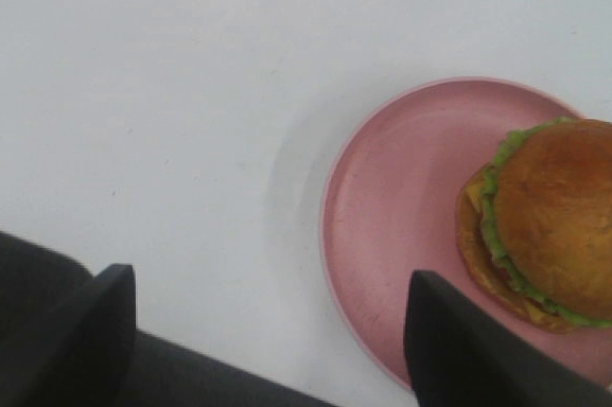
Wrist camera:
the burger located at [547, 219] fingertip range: 0.19 m.
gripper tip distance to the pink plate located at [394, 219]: 0.23 m.
